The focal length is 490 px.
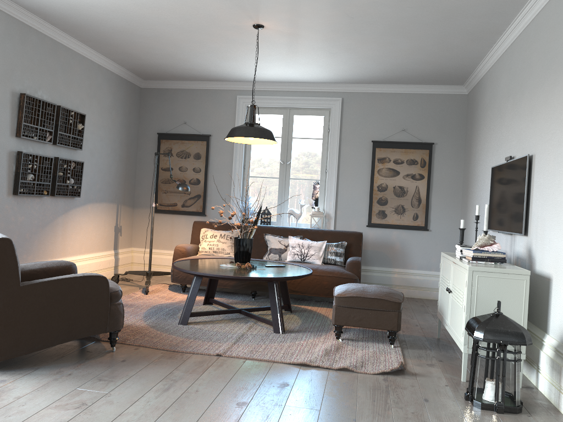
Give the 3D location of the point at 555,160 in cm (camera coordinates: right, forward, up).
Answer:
(179, 320, 31)

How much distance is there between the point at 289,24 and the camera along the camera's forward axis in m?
4.46

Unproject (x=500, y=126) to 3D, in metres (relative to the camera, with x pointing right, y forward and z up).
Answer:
(2.06, 4.60, 0.77)

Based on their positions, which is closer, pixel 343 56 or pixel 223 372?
pixel 223 372

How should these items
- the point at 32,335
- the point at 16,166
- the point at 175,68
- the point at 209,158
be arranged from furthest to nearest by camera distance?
the point at 209,158
the point at 175,68
the point at 16,166
the point at 32,335

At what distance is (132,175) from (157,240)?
3.25 feet

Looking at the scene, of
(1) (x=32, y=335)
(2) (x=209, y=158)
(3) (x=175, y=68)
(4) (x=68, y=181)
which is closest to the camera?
(1) (x=32, y=335)

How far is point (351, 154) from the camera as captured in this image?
6473 millimetres

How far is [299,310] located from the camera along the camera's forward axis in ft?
16.6

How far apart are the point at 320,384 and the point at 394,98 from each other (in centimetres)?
441

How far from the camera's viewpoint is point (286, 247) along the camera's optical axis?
5731mm

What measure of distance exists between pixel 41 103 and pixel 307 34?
2684 millimetres

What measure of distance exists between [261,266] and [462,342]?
202 centimetres

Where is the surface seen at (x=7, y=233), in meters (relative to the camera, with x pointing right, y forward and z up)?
(-2.55, 4.54, -0.24)

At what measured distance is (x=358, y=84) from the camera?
6394mm

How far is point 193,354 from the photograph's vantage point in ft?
11.2

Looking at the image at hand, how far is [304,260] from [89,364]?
2945 millimetres

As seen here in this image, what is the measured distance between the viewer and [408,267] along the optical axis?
6337 millimetres

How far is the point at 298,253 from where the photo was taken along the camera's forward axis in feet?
18.4

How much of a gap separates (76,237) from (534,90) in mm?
4858

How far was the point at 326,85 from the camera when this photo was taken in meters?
6.48

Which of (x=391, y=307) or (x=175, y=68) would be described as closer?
(x=391, y=307)

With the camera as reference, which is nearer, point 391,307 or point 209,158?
point 391,307
